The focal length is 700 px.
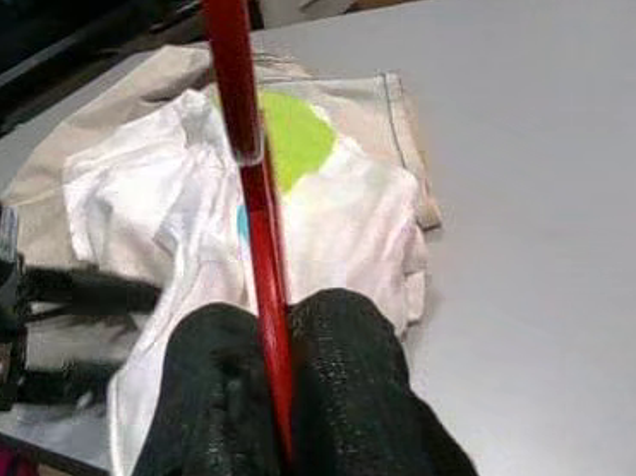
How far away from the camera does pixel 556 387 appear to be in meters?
0.28

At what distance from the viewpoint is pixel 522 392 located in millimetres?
284

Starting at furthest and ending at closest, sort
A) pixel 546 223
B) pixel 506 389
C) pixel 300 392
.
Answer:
pixel 546 223 > pixel 506 389 > pixel 300 392

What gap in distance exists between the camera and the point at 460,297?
34.5 centimetres

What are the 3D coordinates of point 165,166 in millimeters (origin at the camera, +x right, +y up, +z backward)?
(-98, 45, -439)

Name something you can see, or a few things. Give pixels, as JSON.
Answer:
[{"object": "red hanger", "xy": [240, 134]}]

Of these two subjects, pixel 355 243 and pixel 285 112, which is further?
pixel 285 112

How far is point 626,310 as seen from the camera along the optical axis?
0.32 meters

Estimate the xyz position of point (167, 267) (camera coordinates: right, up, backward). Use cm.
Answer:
(-8.2, -1.6, -36.8)

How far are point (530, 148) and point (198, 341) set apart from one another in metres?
0.43

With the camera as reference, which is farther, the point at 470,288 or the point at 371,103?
the point at 371,103

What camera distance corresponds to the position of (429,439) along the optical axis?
6.7cm

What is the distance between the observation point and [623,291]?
1.088 feet

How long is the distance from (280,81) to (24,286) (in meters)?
0.30

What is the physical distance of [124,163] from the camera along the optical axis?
0.46 metres

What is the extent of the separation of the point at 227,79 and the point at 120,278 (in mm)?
324

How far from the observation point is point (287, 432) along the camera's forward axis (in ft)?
0.23

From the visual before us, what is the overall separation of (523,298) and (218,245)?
5.73 inches
